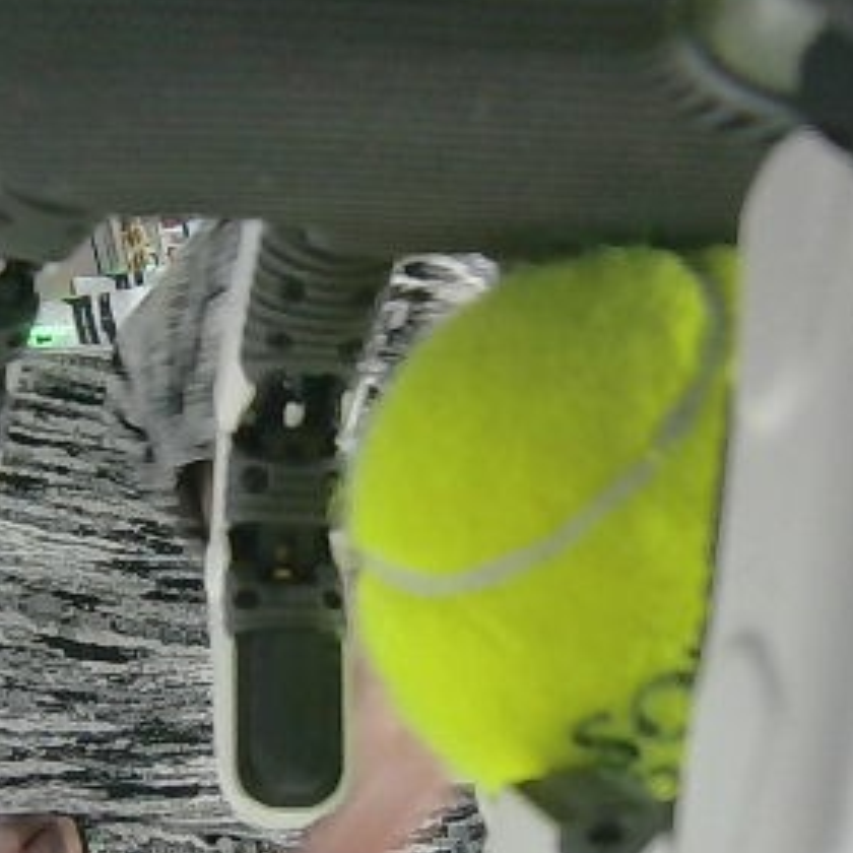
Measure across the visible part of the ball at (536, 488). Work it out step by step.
True span ≈ 4.2 cm
Opposite edges: (520, 780), (549, 263)
Span in the image = sqrt((549 - 520)^2 + (780 - 263)^2) = 518 px
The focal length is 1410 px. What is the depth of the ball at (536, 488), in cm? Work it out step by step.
Depth = focal length * true span / span in the image = 1410 * 4.2 / 518 = 11.4 cm
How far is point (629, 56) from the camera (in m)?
0.085
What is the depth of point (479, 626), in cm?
11.2
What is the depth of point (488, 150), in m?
0.095
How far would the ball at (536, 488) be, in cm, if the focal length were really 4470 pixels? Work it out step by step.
Depth = focal length * true span / span in the image = 4470 * 4.2 / 518 = 36.2 cm
